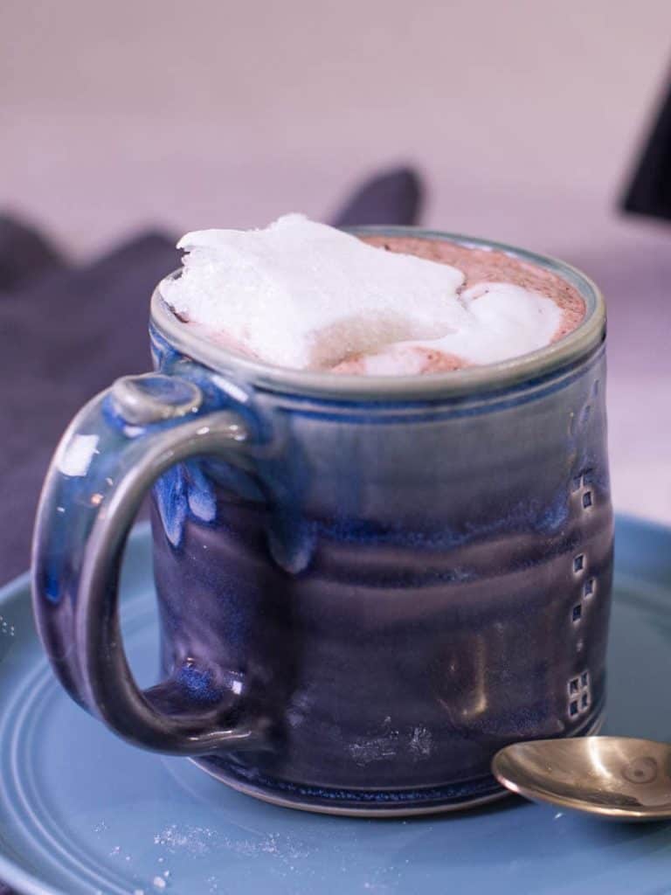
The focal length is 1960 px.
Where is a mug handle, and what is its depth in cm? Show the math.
Position in the image: (97, 548)
Opposite edges: (121, 378), (126, 738)
Apparent span = sqrt((126 - 121)^2 + (738 - 378)^2) = 360 px
True span: about 6.8 cm
Depth = focal length * true span / apparent span = 1960 * 6.8 / 360 = 37.0 cm
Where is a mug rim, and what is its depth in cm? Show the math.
Position in the image: (401, 384)
Opposite edges: (172, 344), (605, 327)
Apparent span = sqrt((605 - 172)^2 + (344 - 327)^2) = 433 px
True span: about 8.4 cm
Depth = focal length * true span / apparent span = 1960 * 8.4 / 433 = 38.0 cm
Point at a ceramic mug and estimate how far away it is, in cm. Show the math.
Position in the image: (342, 564)
Opposite edges: (33, 572), (610, 555)
Apparent span = sqrt((610 - 33)^2 + (572 - 555)^2) = 577 px
True span: about 11.5 cm
Depth = focal length * true span / apparent span = 1960 * 11.5 / 577 = 39.1 cm
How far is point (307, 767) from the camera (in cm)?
40.5
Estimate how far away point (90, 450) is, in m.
0.37
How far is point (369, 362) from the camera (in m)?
0.39
